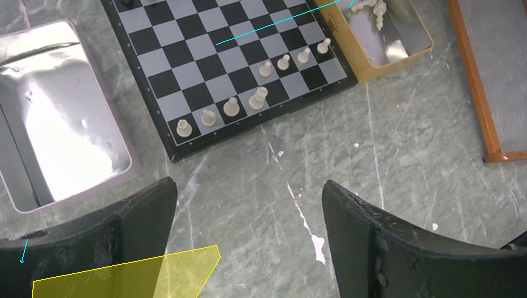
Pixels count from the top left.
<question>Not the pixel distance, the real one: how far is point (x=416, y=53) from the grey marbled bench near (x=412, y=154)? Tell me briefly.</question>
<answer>Around 14.4 cm, point to point.</answer>
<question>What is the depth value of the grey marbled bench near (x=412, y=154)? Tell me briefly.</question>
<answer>Approximately 42.6 cm.</answer>
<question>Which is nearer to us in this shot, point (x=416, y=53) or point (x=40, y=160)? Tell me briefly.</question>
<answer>point (x=40, y=160)</answer>
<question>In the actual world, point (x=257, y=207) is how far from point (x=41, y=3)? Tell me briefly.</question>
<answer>Close to 38.5 cm.</answer>
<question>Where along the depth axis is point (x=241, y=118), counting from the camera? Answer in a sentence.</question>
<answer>That's 36.9 cm.</answer>
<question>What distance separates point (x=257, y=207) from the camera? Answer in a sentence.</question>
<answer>The depth is 36.5 cm.</answer>
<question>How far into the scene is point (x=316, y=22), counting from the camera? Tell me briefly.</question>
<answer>Depth: 42.6 cm.</answer>
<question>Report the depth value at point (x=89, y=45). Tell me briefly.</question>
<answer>Somewhere near 36.7 cm.</answer>
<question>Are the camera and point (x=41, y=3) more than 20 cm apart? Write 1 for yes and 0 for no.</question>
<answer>1</answer>
